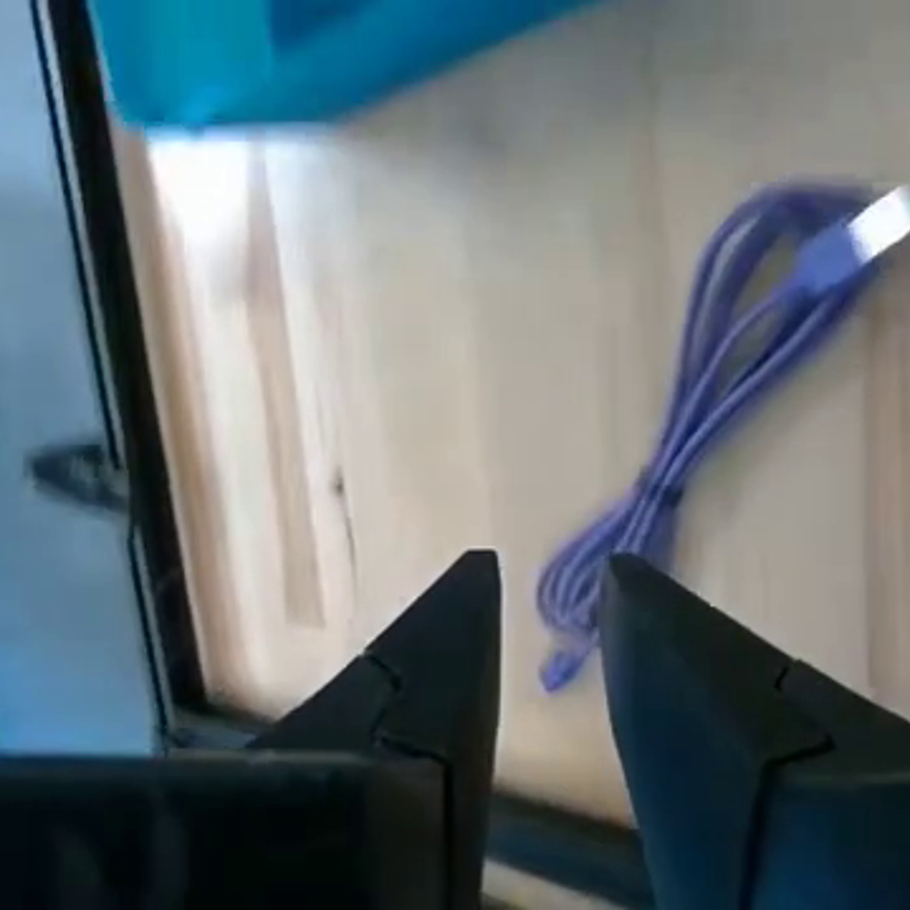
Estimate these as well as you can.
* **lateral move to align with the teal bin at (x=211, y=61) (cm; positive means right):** -9
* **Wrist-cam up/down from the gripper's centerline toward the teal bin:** up
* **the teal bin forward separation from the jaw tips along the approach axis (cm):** 17
